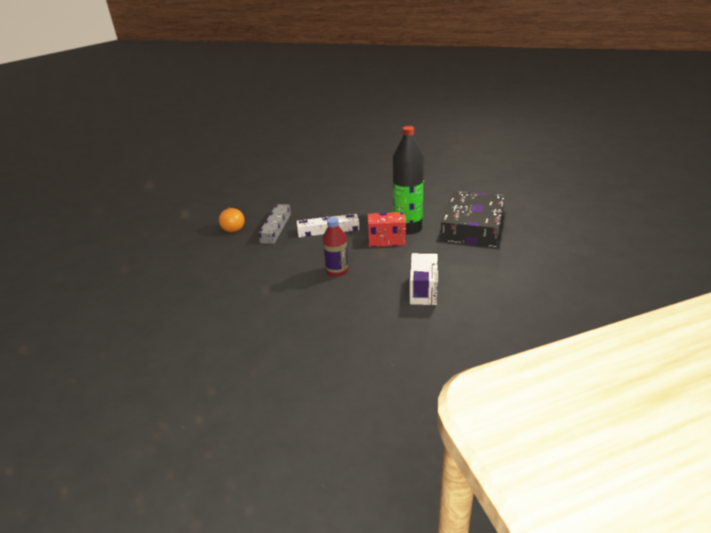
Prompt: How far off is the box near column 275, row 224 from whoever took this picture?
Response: Depth: 1.50 m.

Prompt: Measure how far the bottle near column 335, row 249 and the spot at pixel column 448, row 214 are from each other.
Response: That's roughly 0.38 m.

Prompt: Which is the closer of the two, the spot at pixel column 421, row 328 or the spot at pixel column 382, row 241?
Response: The spot at pixel column 421, row 328 is closer to the camera.

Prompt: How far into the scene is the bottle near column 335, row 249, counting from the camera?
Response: It's about 1.26 m away.

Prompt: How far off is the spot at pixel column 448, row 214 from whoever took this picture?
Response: It's 1.44 m away.

